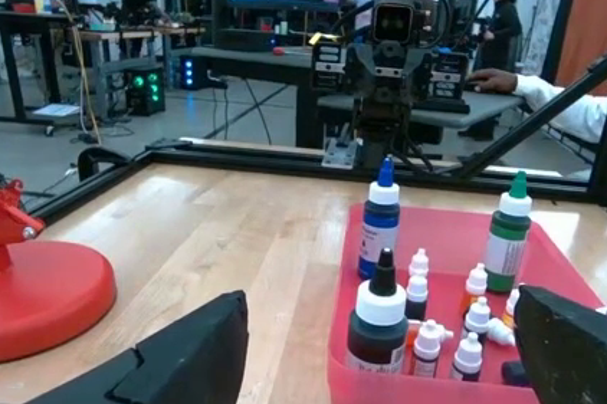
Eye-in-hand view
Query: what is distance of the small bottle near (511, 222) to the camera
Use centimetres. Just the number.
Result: 42.4
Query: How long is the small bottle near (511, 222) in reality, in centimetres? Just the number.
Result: 12.0
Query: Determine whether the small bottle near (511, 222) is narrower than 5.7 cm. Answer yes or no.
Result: yes
